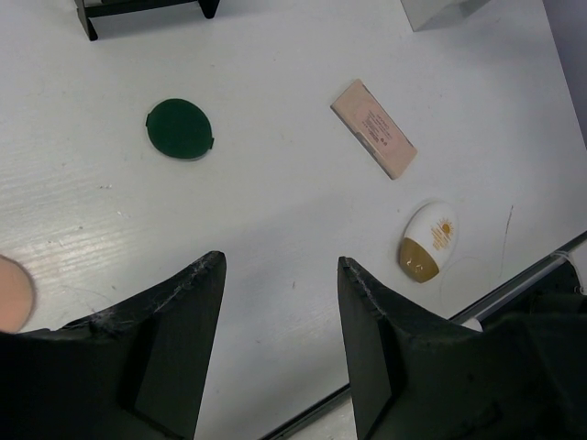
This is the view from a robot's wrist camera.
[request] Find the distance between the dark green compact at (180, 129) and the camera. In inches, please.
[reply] Its depth is about 11.7 inches.
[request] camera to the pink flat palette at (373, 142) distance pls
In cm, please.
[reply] About 37.4 centimetres.
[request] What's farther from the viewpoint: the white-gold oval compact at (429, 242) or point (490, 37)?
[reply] It would be point (490, 37).
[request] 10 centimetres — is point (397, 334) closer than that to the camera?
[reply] Yes
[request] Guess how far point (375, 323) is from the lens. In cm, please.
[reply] I'd say 7.9 centimetres.
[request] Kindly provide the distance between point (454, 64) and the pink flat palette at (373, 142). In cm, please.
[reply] They're about 18.5 centimetres apart.
